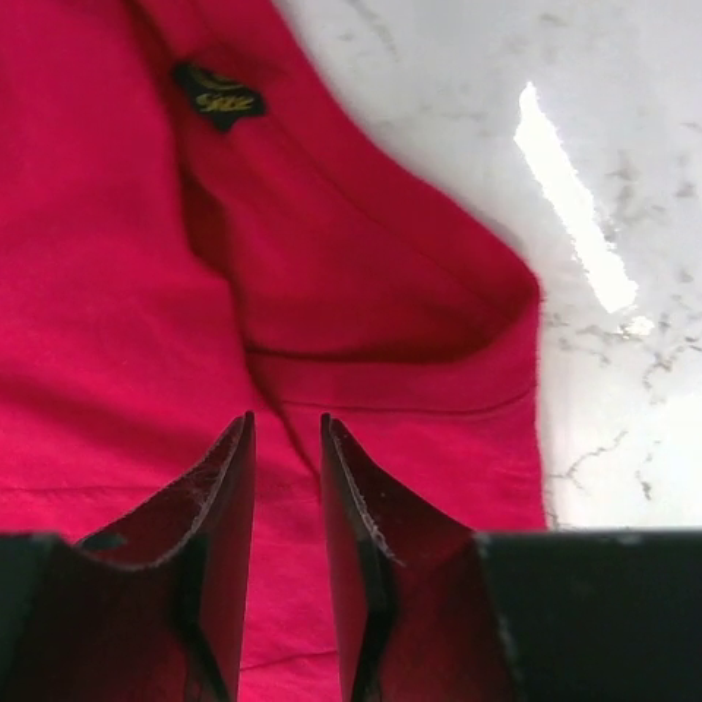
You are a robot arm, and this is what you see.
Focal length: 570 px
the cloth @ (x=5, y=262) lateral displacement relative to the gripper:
Left: 73 mm
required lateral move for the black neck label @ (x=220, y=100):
Left
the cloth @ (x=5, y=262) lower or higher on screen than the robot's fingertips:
Higher
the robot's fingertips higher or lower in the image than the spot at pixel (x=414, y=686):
Higher
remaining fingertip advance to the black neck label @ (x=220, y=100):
37 mm
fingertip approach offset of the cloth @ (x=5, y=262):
34 mm
